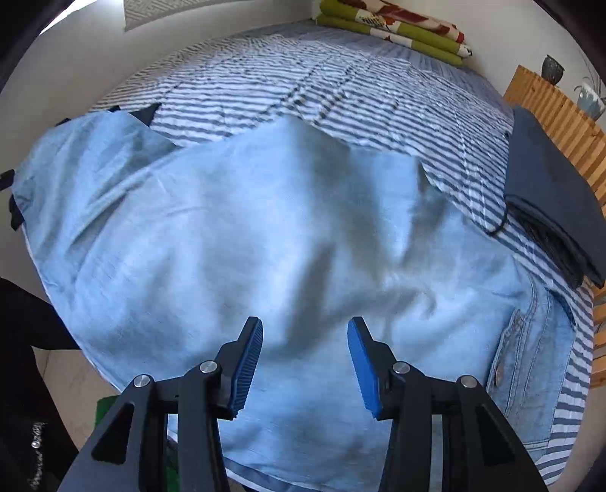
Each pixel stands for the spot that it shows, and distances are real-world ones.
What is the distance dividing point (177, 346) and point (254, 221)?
0.363 ft

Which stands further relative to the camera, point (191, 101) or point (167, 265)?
point (191, 101)

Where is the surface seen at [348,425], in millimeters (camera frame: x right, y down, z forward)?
(30, 115, 128)

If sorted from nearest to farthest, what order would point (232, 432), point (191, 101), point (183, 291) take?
point (232, 432)
point (183, 291)
point (191, 101)

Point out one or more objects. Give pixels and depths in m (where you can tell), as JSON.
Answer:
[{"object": "wooden slatted board", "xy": [557, 101]}, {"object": "striped bed", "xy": [322, 83], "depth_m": 0.310}, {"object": "dark folded garment", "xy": [545, 189]}, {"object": "back pocket", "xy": [530, 359]}]

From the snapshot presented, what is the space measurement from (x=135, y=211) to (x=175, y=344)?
5.48 inches

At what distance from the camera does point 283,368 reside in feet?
0.471

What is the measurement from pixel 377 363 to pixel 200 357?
0.121m

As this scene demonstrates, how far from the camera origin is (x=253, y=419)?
0.127 metres

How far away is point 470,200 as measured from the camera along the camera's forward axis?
22.0cm

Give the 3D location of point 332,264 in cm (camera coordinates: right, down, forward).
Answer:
(2.0, 0.5, 16.0)

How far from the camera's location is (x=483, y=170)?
246 millimetres

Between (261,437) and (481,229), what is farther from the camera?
(481,229)

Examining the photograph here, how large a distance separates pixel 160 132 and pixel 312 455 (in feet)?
1.313

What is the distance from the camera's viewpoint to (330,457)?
0.116 m

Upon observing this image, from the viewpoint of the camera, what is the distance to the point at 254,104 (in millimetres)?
274

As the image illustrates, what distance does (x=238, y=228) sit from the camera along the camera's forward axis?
17.2 cm

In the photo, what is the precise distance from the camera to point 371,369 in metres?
0.076
